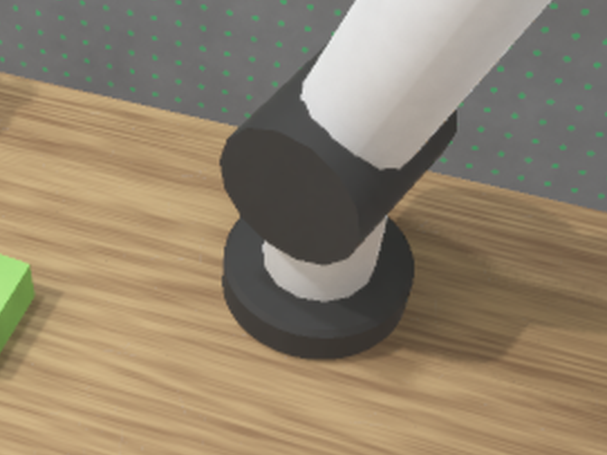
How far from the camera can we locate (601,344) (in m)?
0.802

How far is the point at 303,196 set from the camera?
65.8 centimetres

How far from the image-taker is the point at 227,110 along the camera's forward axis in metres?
1.097

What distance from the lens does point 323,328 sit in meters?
0.745

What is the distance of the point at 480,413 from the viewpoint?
756mm
